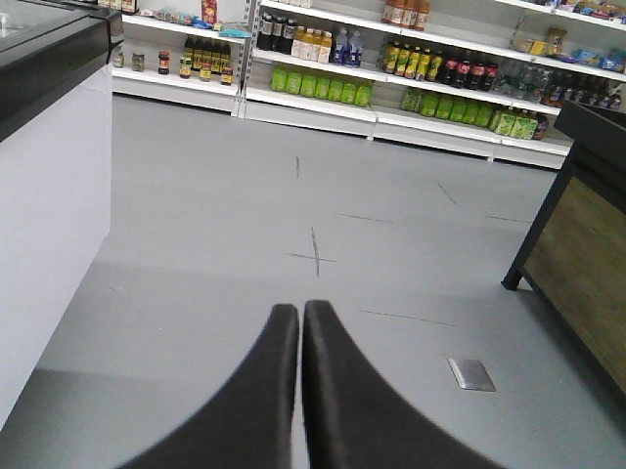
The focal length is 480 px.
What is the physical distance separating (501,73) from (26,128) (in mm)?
3463

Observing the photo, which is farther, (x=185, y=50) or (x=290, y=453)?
(x=185, y=50)

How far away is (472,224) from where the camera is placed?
8.026 ft

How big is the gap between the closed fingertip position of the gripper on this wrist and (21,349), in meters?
0.760

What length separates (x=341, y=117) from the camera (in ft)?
10.573

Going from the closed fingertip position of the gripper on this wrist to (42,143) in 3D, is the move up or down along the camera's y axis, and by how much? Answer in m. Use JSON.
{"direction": "up", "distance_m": 0.133}

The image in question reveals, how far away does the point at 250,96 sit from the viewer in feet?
10.312

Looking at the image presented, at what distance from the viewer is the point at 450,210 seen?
2.539m

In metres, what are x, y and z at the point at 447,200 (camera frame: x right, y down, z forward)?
(0.797, -0.071, 2.657)

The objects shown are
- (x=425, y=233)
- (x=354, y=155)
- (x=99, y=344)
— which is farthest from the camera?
(x=354, y=155)

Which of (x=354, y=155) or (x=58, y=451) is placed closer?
(x=58, y=451)

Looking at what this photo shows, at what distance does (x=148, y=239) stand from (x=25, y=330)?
1022 mm

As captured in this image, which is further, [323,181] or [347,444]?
[323,181]

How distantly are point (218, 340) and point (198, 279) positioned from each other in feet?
0.931

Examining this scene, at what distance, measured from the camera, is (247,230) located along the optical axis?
1947 mm

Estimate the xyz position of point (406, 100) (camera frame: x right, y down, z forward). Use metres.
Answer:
(0.759, -0.827, 3.523)

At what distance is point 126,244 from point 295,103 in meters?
1.818

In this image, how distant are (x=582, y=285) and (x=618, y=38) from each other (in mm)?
2715

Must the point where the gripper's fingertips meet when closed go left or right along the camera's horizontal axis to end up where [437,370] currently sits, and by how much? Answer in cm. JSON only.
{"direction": "right", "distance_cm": 40.8}

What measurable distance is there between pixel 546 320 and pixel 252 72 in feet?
8.084

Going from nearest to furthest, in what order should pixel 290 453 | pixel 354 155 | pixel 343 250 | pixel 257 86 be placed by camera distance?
1. pixel 290 453
2. pixel 343 250
3. pixel 354 155
4. pixel 257 86

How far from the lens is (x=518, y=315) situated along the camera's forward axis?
182.2 cm

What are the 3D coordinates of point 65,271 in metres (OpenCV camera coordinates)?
(-0.433, 0.105, 0.890)

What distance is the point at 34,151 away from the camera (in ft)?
2.241

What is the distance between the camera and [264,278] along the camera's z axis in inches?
66.46

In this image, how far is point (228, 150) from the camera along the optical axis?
8.618 feet

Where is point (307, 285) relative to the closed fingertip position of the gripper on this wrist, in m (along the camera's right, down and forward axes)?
(0.020, 0.225, 1.584)
